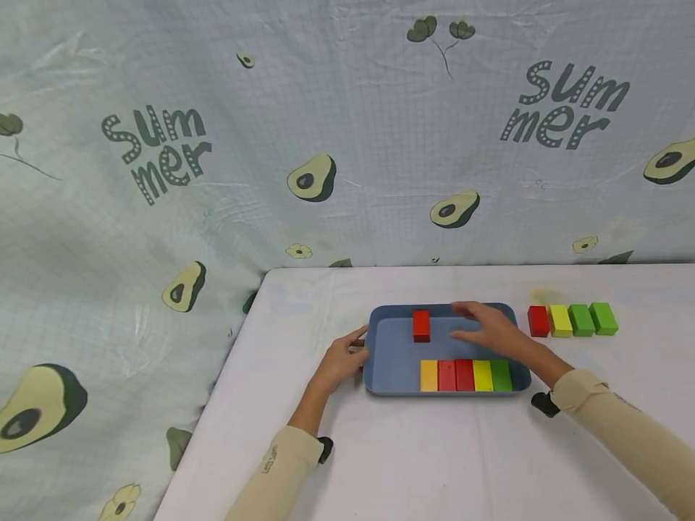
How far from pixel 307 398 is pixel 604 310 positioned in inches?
21.39

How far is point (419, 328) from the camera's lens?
628 millimetres

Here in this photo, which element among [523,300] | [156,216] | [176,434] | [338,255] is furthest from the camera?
[338,255]

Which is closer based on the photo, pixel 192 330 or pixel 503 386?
pixel 503 386

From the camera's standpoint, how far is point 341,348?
56.8 cm

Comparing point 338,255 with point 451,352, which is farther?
point 338,255

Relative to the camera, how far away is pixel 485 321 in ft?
1.656

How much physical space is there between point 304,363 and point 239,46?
1.788 feet

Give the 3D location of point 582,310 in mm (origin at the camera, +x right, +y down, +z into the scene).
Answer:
(435, 104, 587)

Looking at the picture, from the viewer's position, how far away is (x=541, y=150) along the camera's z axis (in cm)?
52.4

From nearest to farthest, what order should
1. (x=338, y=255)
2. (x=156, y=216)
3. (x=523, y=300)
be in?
(x=156, y=216) → (x=523, y=300) → (x=338, y=255)

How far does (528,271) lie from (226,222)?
0.631 meters

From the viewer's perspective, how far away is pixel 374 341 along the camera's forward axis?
2.110 feet

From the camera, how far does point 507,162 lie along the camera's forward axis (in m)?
0.551

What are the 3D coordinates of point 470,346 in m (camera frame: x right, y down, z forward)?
(0.218, 0.171, 0.592)

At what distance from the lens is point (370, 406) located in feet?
1.853

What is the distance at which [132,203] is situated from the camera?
0.489 m

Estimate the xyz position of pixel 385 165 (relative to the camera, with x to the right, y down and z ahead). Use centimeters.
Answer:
(6.7, -18.3, 59.7)

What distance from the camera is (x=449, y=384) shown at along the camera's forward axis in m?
0.554

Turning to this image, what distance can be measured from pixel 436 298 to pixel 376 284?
13.7 centimetres

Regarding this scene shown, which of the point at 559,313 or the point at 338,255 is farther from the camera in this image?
the point at 338,255

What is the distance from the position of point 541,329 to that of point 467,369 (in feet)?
0.559

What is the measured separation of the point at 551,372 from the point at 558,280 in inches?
13.58
